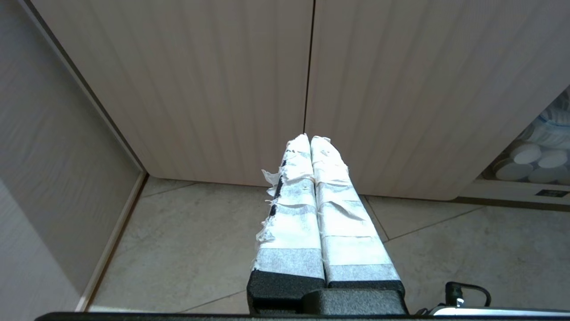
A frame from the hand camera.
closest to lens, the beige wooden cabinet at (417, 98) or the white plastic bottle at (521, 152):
The beige wooden cabinet
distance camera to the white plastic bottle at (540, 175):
76 cm
